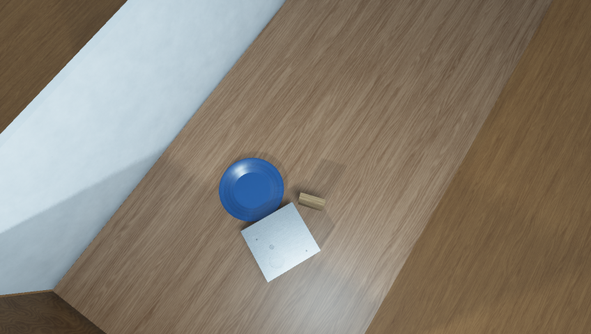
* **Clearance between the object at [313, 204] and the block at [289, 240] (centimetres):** 1.8
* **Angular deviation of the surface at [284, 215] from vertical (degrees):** 90
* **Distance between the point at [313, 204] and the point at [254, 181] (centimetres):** 22.1
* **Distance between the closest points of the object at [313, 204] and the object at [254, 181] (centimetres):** 5.2
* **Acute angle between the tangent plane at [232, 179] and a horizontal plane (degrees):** 23
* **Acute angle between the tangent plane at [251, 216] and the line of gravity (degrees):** 65
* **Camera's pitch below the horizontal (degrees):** 75
